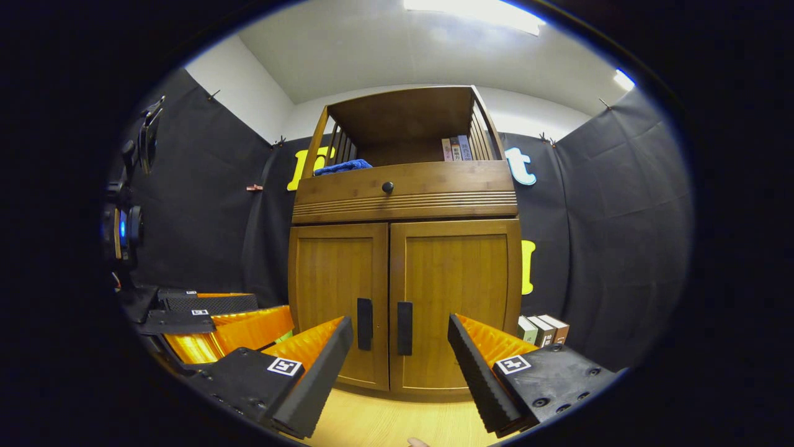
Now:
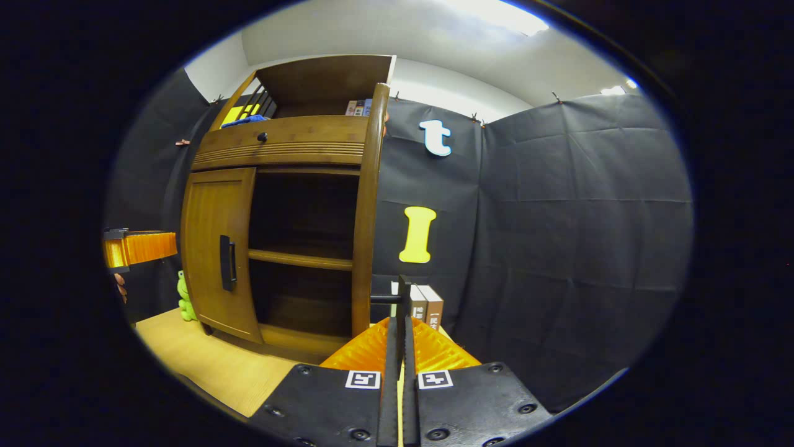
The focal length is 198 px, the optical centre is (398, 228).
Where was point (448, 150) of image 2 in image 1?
[533, 178]
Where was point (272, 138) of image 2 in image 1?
[399, 189]
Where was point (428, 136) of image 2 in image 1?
[513, 166]
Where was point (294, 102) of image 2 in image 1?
[376, 141]
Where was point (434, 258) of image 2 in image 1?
[536, 288]
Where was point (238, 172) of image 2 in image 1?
[365, 228]
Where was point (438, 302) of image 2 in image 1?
[564, 327]
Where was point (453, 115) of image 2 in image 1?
[524, 138]
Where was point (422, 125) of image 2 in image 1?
[504, 155]
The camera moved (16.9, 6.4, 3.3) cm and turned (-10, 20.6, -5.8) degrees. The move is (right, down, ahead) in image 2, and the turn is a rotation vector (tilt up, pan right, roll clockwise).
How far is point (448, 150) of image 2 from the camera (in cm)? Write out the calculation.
Same point in image 1: (533, 178)
Lens distortion: too large to triangulate
Depth by eye: about 105.6 cm
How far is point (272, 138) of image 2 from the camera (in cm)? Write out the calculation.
Same point in image 1: (399, 189)
Lens distortion: too large to triangulate
Depth by eye: about 37.0 cm
